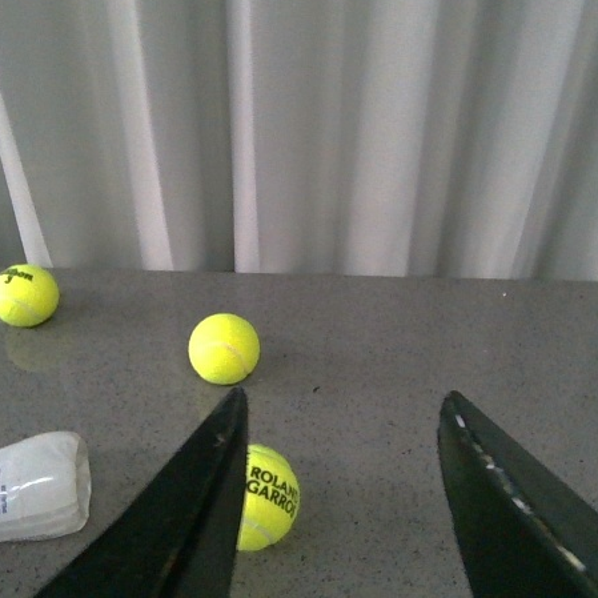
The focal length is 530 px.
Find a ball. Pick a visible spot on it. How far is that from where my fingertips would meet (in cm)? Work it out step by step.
Where the fingertips would meet: at (332, 404), depth ≈ 10.0 cm
Ball: at (224, 341), depth ≈ 48.7 cm
Forward = object depth - fingertip depth = 48.7 - 10.0 = 38.7 cm
Right of the fingertips ≈ -6.9 cm
Down from the fingertips ≈ 3.0 cm
Distance = √(forward² + right² + down²) = √(38.7² + (-6.9)² + 3.0²) = 39.4 cm
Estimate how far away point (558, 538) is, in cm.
6.5
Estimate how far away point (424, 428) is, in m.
0.476
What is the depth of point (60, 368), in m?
0.535
